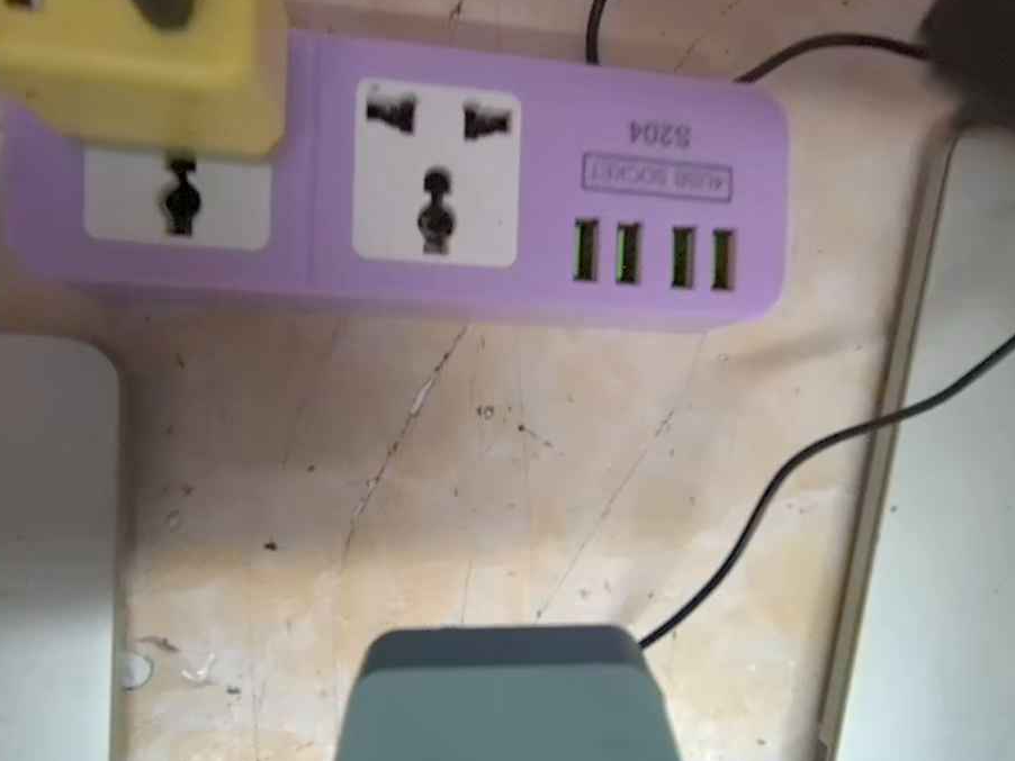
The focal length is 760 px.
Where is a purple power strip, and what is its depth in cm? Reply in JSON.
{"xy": [625, 226], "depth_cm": 16.3}
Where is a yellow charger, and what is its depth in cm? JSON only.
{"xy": [39, 19], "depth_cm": 9.9}
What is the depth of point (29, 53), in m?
0.099
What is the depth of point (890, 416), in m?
0.196
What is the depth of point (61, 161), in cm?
14.0
